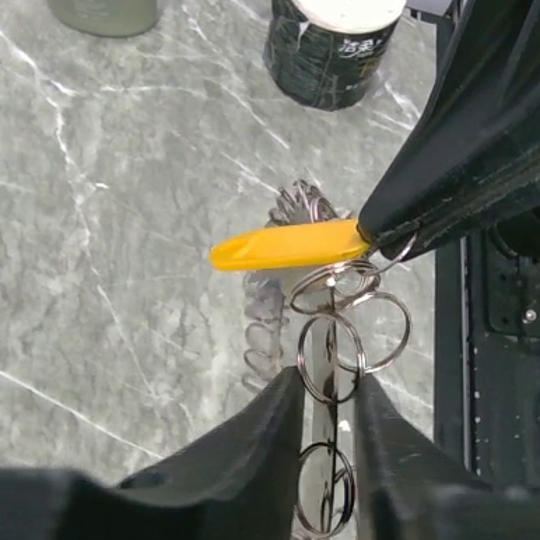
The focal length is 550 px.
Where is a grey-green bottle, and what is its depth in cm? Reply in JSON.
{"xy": [109, 7], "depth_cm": 43.3}
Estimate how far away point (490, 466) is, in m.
0.436
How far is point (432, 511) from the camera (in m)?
0.033
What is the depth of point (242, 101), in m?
0.479
